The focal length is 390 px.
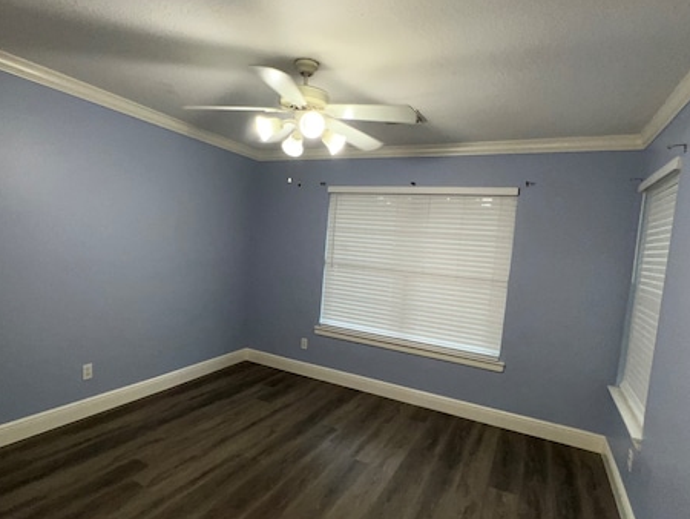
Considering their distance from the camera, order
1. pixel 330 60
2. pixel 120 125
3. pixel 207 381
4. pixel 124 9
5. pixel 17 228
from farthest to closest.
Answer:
pixel 207 381
pixel 120 125
pixel 17 228
pixel 330 60
pixel 124 9

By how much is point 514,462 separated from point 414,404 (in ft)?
3.38

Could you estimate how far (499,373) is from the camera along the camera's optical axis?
3.35 meters

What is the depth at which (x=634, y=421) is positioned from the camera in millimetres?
2242

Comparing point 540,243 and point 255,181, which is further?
point 255,181

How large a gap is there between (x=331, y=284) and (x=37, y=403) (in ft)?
8.51

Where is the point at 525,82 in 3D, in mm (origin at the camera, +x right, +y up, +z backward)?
(962, 941, -2185)

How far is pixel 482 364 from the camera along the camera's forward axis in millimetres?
3387

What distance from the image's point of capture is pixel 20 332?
2.47 m

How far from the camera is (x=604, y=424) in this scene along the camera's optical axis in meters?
2.95

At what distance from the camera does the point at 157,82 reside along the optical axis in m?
2.51

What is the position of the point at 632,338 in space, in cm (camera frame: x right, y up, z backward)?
(191, -53, -265)

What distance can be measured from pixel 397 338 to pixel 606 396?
169cm

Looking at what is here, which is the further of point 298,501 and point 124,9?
point 298,501

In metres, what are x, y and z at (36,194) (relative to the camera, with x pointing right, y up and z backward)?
(-1.98, 0.41, -2.49)

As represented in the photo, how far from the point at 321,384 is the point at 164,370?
1.50 m

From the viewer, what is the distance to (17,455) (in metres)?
2.33

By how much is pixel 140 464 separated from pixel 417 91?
2837 millimetres

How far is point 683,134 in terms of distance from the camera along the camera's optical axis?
2076 mm

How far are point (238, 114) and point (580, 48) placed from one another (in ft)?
7.32

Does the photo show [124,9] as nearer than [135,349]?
Yes

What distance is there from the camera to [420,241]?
146 inches

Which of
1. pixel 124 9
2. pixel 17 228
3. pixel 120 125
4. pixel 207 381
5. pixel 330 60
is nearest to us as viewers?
pixel 124 9
